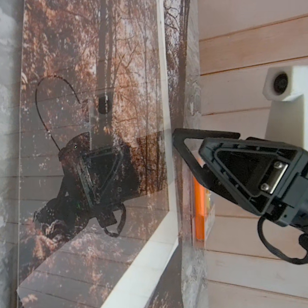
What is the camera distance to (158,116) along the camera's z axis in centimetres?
31.4

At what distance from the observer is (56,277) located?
0.14 metres

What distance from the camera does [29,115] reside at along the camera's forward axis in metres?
0.13

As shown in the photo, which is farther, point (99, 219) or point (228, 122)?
point (228, 122)

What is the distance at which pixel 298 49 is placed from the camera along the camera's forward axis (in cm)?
56.4

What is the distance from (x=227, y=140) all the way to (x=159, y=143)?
5.9cm

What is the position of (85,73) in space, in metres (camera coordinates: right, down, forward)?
(-0.041, -0.045, 0.179)

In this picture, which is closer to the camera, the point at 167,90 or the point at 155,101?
the point at 155,101

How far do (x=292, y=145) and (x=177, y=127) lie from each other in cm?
10.4

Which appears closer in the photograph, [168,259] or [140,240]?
[140,240]

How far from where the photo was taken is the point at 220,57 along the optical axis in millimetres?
590

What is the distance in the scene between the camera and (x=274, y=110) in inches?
14.63

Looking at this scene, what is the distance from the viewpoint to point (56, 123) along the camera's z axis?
148mm

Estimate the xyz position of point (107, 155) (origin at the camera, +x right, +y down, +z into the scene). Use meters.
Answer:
(-0.032, 0.001, 0.205)

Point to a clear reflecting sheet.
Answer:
(94,126)

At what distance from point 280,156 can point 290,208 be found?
0.05 metres

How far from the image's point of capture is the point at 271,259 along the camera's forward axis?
2.095 ft

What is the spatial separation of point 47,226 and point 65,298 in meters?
0.04
